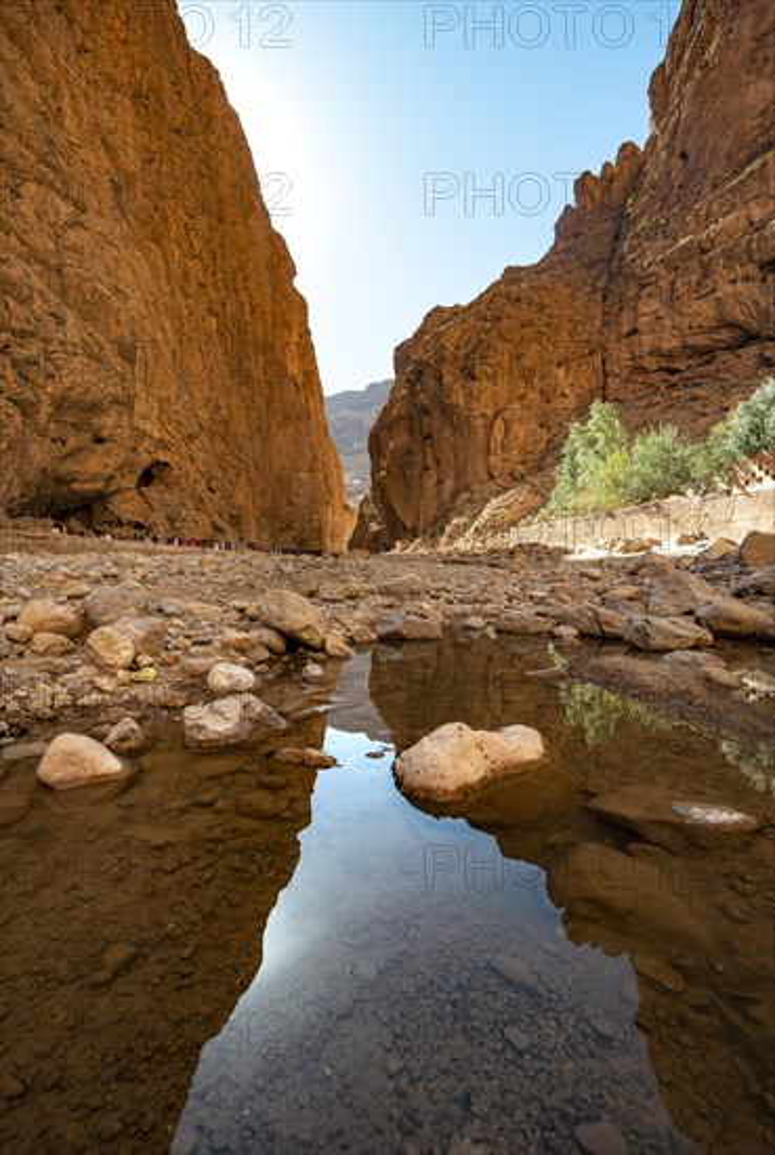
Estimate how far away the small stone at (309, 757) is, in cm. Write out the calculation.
Endpoints: (276, 751), (337, 764)
Physical size ≈ 36.4 cm
Size in the image = sqrt((337 - 276)^2 + (764 - 751)^2) = 62 px
Focal length ≈ 510 px
Depth = focal length * physical size / size in the image = 510 * 36.4 / 62 = 299.4 cm
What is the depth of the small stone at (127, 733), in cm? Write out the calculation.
Endpoints: (109, 749), (139, 725)
Physical size ≈ 23.3 cm
Size in the image = sqrt((139 - 109)^2 + (749 - 725)^2) = 38 px
Depth = focal length * physical size / size in the image = 510 * 23.3 / 38 = 312.7 cm
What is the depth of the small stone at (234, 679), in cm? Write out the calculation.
Endpoints: (206, 679), (257, 679)
Physical size ≈ 41.2 cm
Size in the image = 257 - 206 = 51 px
Depth = focal length * physical size / size in the image = 510 * 41.2 / 51 = 412.0 cm
